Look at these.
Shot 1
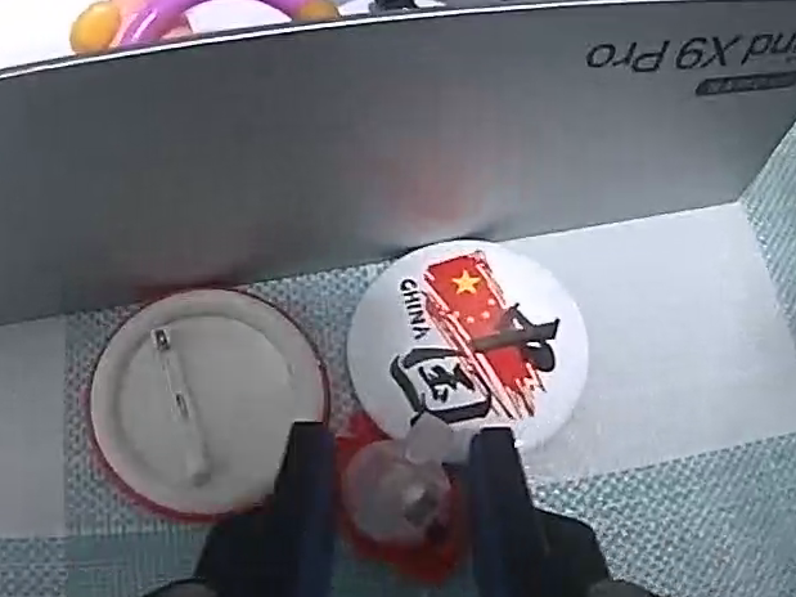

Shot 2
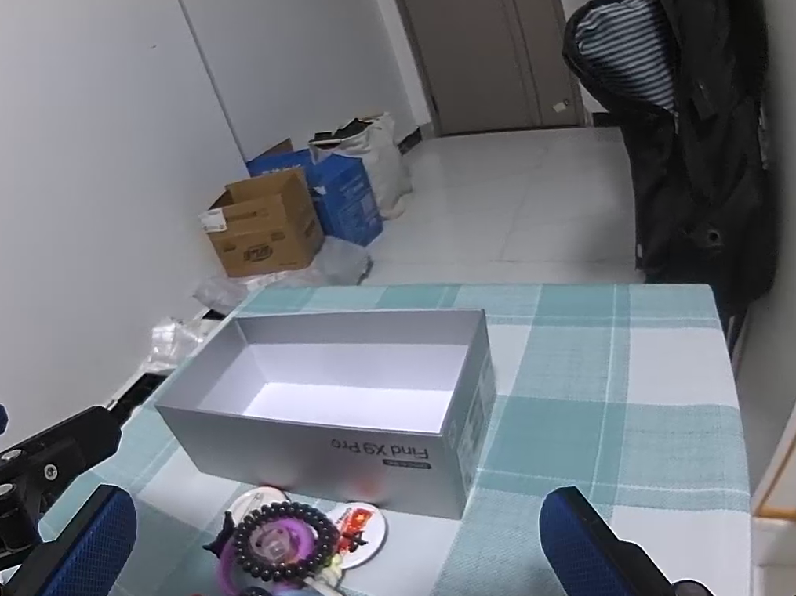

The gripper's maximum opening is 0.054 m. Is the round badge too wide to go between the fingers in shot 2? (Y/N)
N
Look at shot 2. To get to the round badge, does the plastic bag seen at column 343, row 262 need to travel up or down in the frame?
Down
